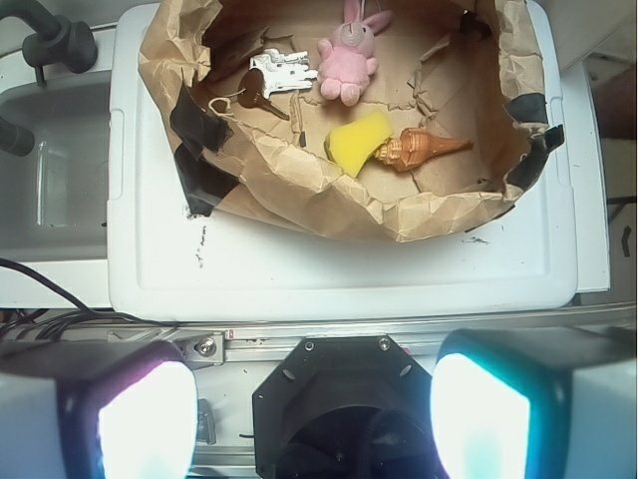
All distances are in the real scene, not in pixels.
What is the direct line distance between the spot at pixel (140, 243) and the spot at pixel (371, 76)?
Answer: 24.8 centimetres
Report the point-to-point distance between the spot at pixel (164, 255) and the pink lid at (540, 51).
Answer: Not in this picture
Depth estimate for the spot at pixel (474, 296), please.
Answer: 26.9 centimetres
